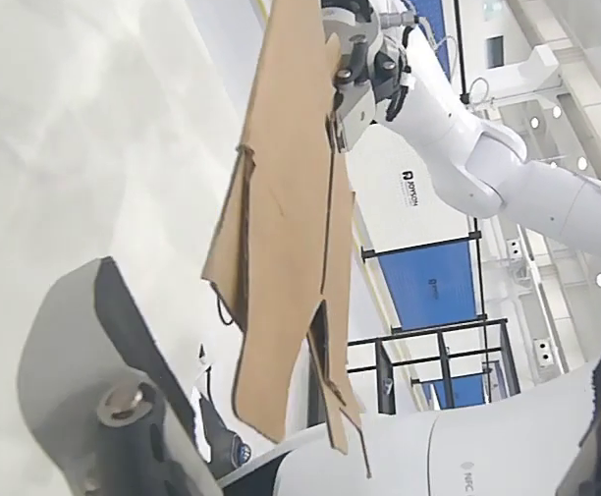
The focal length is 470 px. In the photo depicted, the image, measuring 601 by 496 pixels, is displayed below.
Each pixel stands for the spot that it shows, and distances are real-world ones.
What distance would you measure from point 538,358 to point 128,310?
217.24 inches

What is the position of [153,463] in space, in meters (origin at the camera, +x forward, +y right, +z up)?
(0.076, -0.023, -0.034)

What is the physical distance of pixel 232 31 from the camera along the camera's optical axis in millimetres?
2475

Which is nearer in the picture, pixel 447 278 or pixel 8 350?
pixel 8 350

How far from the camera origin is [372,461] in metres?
0.48

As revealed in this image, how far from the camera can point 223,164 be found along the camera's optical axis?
2.048 ft

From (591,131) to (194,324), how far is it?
18.934ft

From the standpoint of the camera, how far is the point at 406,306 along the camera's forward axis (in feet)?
14.74

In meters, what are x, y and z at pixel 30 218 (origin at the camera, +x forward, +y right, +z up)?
(0.314, -0.163, 0.017)

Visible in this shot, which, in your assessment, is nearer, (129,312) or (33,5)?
(129,312)

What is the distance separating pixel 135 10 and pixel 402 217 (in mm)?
3857

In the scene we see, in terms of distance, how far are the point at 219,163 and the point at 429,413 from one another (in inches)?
15.54

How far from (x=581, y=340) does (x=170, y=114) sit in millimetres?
5512

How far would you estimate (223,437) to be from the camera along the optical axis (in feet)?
3.01

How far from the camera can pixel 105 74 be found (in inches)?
16.35

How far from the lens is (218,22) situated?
2330mm

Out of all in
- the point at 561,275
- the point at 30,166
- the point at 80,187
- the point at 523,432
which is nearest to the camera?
the point at 30,166

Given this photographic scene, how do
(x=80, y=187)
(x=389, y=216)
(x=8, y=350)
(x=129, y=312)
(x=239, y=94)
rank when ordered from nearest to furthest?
(x=129, y=312) → (x=8, y=350) → (x=80, y=187) → (x=239, y=94) → (x=389, y=216)

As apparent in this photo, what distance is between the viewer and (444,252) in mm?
4112

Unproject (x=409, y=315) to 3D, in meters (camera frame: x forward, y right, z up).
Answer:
(4.535, 1.073, -0.668)

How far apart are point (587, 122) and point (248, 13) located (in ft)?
13.81

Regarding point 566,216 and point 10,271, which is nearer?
point 10,271

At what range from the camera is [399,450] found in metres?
0.48
